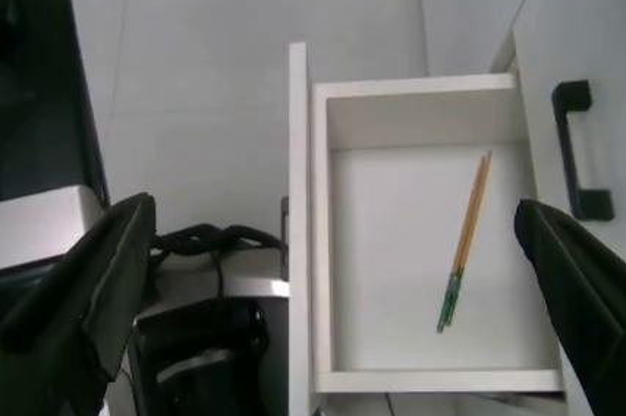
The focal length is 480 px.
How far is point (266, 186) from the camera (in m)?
1.098
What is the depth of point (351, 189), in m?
0.638
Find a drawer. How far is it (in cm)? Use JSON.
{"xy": [390, 138], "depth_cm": 60.6}
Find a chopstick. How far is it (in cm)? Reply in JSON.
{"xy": [475, 199], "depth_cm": 61.5}
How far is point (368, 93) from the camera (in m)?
0.519
